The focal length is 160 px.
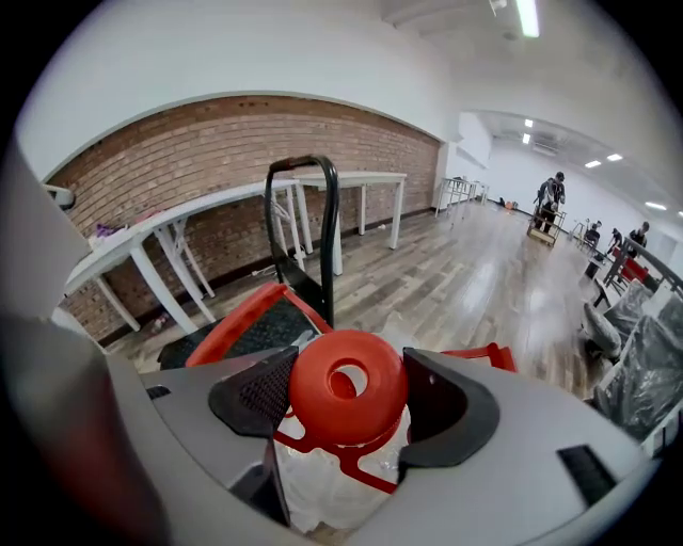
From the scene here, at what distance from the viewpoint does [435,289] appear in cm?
116.8

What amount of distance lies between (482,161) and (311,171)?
19.464ft

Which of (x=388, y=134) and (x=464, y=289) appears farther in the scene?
(x=388, y=134)

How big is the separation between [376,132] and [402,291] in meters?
1.756

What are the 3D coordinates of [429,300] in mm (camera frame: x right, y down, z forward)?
(576, 195, 1078)

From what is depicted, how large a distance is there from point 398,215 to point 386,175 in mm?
447

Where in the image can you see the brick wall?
(212,150)

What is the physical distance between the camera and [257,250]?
131.9 centimetres

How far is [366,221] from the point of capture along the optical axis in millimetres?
2037

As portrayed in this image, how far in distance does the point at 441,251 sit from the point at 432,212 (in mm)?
1741

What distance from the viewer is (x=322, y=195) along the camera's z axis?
146.9 cm

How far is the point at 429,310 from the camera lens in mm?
1000

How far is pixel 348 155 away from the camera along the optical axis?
56.21 inches

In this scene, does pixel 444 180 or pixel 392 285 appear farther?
pixel 444 180

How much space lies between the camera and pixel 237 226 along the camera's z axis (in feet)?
3.669

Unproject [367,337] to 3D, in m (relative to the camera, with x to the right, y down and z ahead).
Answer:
(0.010, 0.036, 0.086)

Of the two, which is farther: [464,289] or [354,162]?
[354,162]

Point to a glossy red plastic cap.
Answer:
[346, 386]

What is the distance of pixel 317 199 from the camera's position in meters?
1.461
